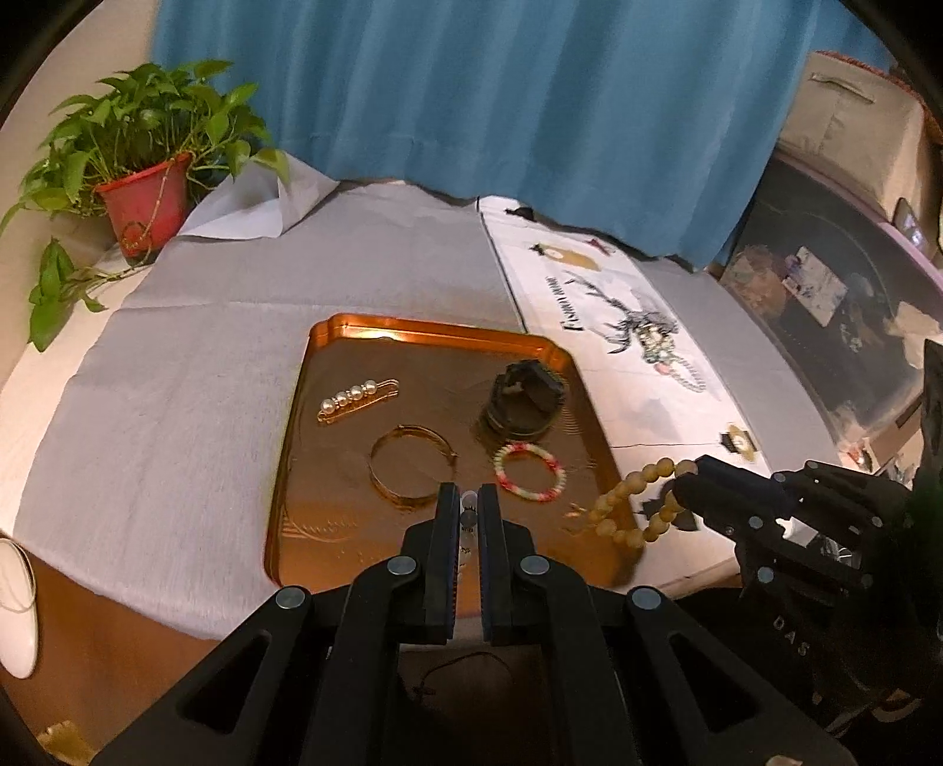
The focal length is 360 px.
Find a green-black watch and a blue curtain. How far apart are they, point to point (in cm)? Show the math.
Green-black watch: at (522, 401), depth ≈ 30.3 cm
Blue curtain: at (501, 89), depth ≈ 44.4 cm
Difference in the image plane ≈ 52.6 cm
Depth difference = 44.4 − 30.3 = 14.1 cm
Straight-line distance = √(difference in the image plane² + depth difference²) = √(52.6² + 14.1²) = 54.5 cm
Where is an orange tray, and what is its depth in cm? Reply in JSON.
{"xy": [413, 333], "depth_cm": 34.3}
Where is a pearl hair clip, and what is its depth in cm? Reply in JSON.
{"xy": [355, 398], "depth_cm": 27.6}
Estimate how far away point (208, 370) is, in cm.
26.2
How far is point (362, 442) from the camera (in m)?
0.259
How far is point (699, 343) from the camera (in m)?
0.506
